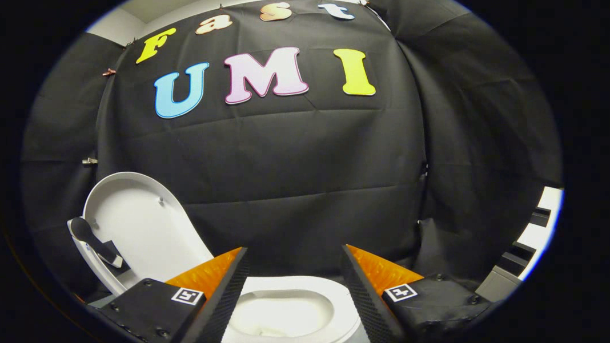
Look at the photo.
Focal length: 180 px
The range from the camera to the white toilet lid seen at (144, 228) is 0.282 meters.
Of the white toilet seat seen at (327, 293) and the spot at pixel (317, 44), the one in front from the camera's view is the white toilet seat seen at (327, 293).
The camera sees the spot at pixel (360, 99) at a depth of 0.774 meters.
